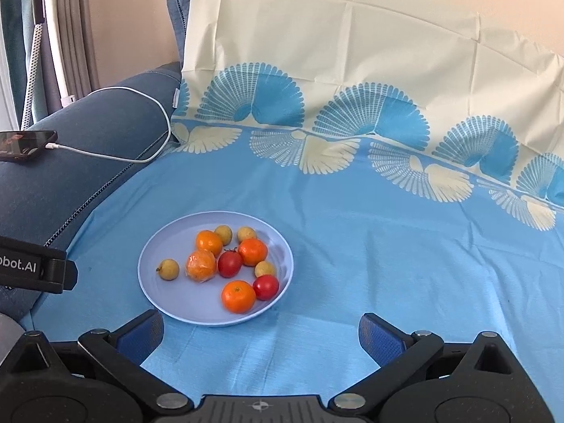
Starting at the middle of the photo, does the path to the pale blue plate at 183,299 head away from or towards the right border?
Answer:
away from
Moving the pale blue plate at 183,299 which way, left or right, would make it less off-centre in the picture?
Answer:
right
